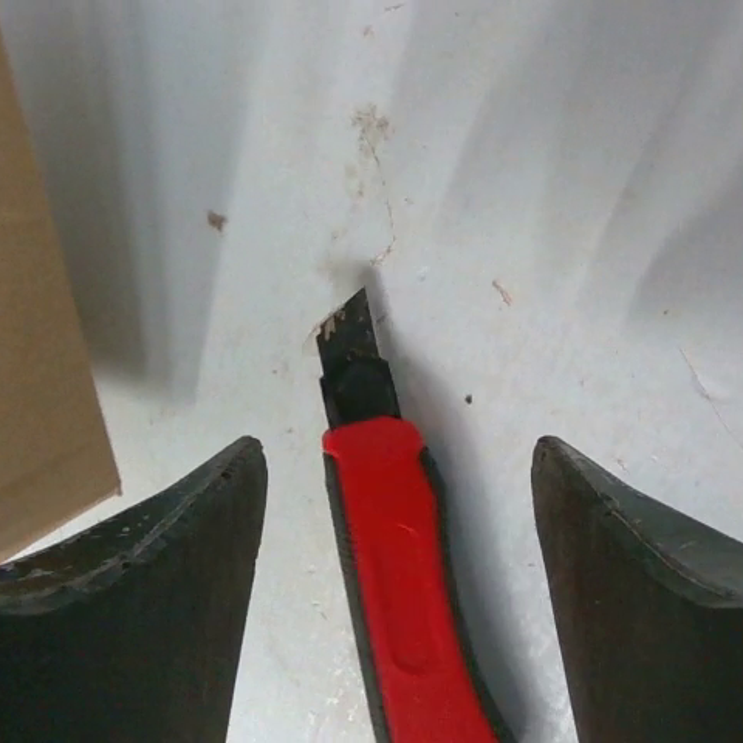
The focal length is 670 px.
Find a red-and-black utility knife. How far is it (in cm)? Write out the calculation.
Location: (429, 700)
Edges: (337, 539), (443, 512)
Size in the image = √((443 - 337)² + (539 - 512)²) = 109 px
Real size ≈ 3.1 cm
Distance from the camera = focal length · real size / size in the image = 670 · 3.1 / 109 = 19.1 cm
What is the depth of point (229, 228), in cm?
20.5
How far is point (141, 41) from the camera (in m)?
0.20
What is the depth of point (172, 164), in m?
0.21
